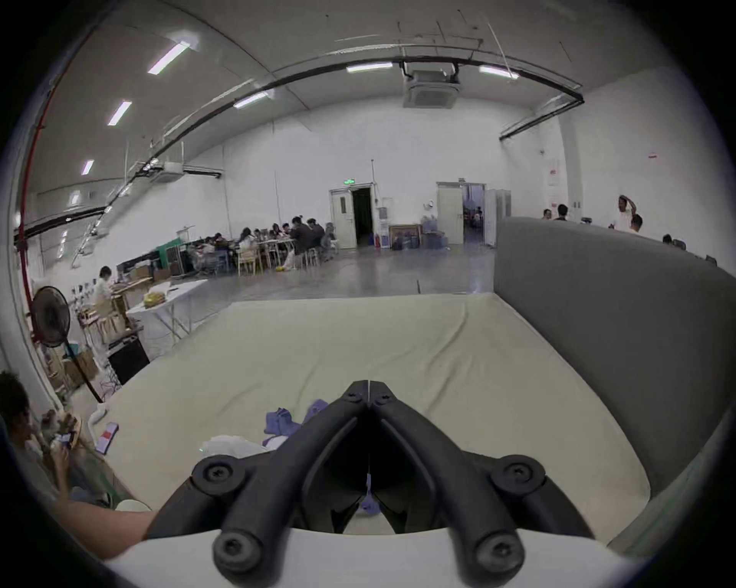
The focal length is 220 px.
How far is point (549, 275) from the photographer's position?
2.318 feet

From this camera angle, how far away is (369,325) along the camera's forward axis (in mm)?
1055

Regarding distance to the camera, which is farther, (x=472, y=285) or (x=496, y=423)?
(x=472, y=285)

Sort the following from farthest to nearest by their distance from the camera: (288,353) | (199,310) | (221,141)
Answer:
(221,141)
(199,310)
(288,353)

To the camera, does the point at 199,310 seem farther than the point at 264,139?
No

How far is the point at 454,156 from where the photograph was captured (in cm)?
583.6

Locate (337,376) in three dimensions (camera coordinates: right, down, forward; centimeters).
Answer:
(-10.6, 28.4, 72.0)

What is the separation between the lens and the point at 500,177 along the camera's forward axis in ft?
18.932

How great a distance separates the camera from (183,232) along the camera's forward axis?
24.652 feet

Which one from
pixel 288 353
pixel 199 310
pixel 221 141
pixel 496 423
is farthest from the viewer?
pixel 221 141

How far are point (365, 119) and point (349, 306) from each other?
24.189 feet

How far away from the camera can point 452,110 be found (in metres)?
5.225

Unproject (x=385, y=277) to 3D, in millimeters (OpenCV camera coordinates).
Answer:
(306, -292, 3710)

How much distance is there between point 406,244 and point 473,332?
18.955 feet

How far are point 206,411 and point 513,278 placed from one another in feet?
4.949

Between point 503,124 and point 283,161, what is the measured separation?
789.3cm

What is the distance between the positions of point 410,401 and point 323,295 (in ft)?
8.538

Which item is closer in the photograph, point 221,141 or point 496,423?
point 496,423

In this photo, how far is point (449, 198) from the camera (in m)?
6.339

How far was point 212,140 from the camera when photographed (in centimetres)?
573.3

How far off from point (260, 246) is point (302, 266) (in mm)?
1482

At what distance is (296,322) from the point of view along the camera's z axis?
1.150m

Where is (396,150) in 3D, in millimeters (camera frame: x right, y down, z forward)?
(923, -4646, 6027)
